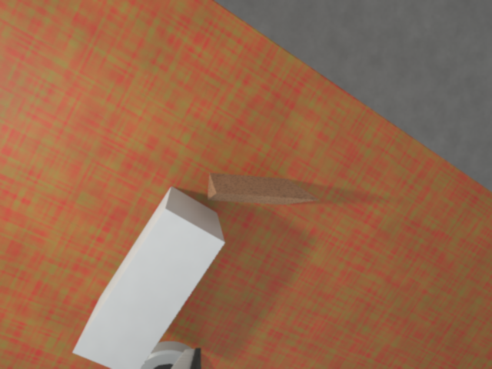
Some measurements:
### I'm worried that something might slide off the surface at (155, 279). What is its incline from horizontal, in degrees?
0

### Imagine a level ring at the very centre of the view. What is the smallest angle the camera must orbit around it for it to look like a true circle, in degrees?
15

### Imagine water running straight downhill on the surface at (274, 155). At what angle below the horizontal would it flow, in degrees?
0

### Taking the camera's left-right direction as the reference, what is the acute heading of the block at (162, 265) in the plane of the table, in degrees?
56

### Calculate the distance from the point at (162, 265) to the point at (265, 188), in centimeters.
12.4

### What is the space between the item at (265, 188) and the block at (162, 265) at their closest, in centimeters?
0.8

